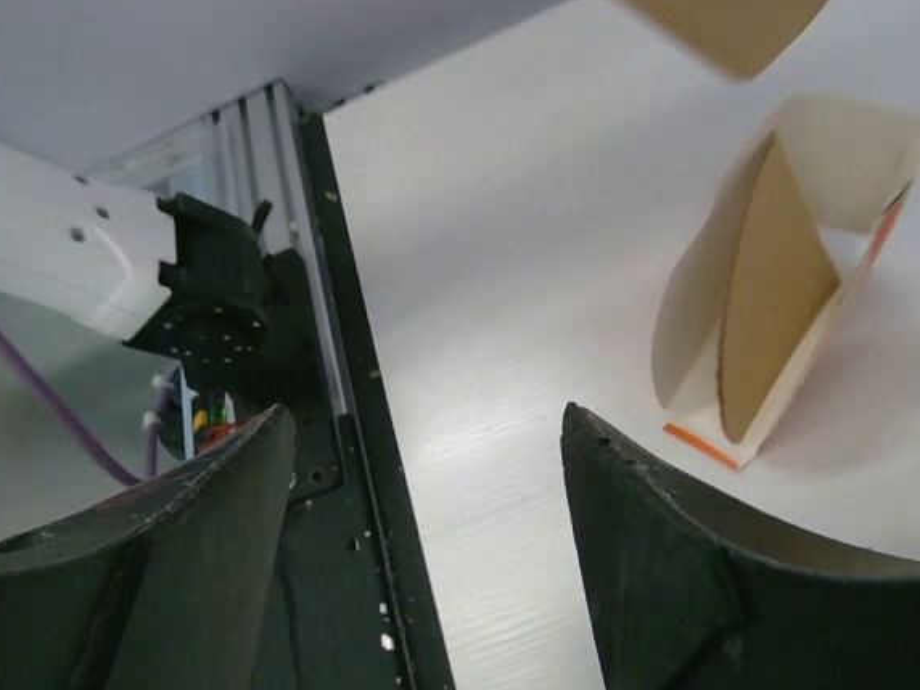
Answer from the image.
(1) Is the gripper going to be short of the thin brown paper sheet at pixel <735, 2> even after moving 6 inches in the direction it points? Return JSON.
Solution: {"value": false}
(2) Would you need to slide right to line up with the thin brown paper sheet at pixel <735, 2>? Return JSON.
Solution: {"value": true}
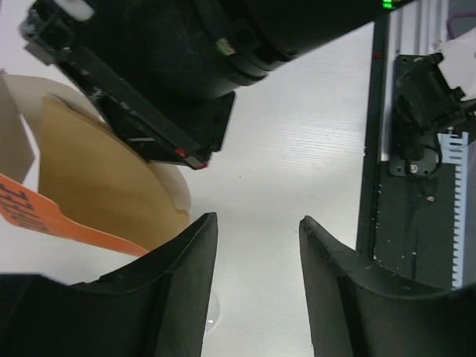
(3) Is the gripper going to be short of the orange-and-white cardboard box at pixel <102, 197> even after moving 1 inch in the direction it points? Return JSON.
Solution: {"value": true}
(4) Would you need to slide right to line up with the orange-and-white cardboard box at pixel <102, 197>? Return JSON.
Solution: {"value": false}
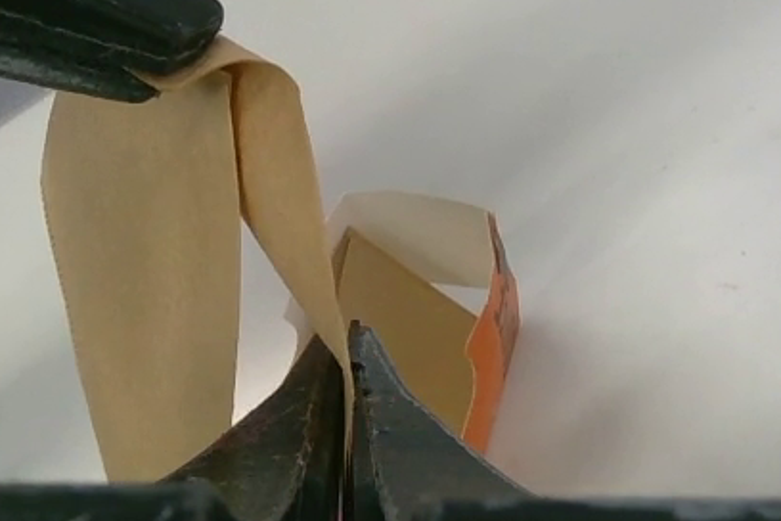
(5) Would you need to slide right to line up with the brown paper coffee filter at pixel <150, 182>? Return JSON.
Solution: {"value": false}
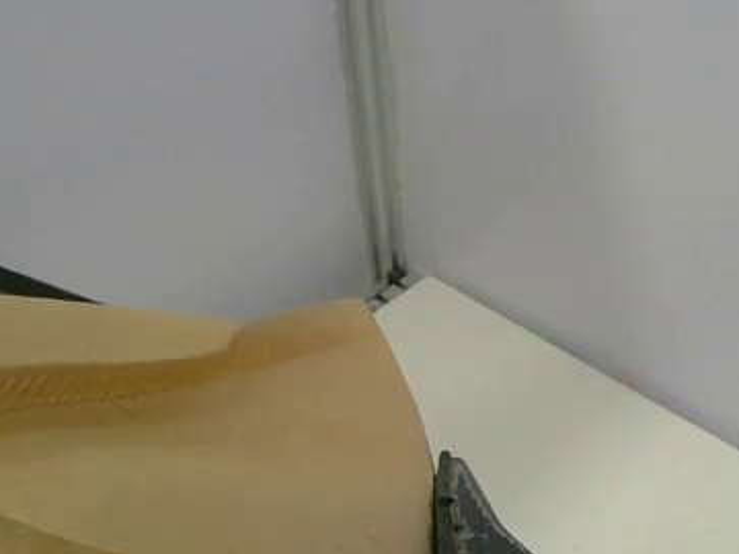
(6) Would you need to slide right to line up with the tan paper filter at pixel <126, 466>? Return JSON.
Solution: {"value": false}
